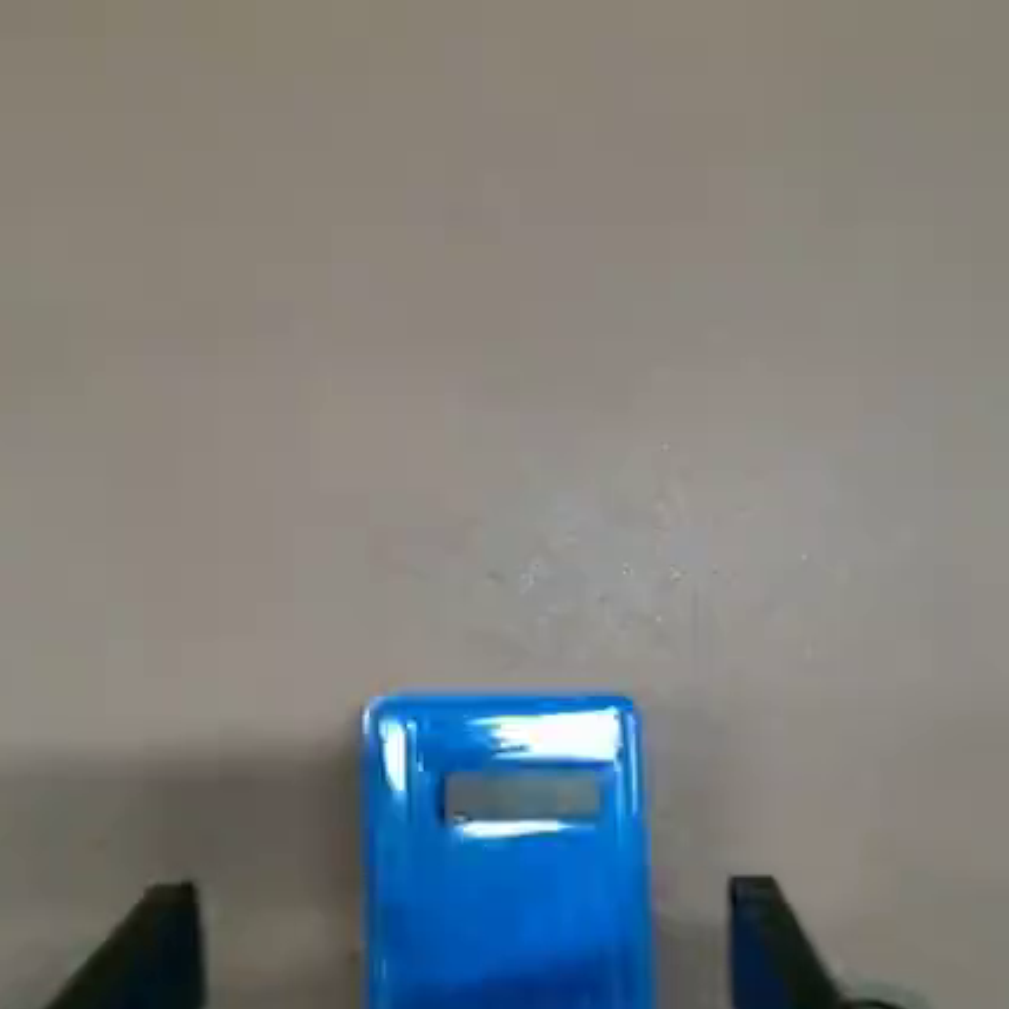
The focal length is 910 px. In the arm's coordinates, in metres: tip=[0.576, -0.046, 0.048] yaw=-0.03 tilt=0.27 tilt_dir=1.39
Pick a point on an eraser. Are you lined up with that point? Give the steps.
Eraser: at (509, 892)
Where the gripper would land: (473, 881)
Gap right in the picture ≈ 0.006 m
Gap up in the picture ≈ -0.003 m
Picture right, in the arm's axes = (cos(yaw), sin(yaw)) = (cos(-0.03), sin(-0.03)) = (1.000, -0.030)
Picture up, in the arm's axes = (-sin(yaw), cos(yaw)) = (0.030, 1.000)
Move = gap right × picture right + gap up × picture up = 0.006 × (1.000, -0.030) + (-0.003) × (0.030, 1.000) = (0.006, -0.003) m
New position = tip + move = (0.576, -0.046) + (0.006, -0.003) = (0.582, -0.049) m
Distance to move = √(0.006² + (-0.003)²) = 0.007 m
Lined up (within 0.02 m)? 0.007 < 0.02, so yes
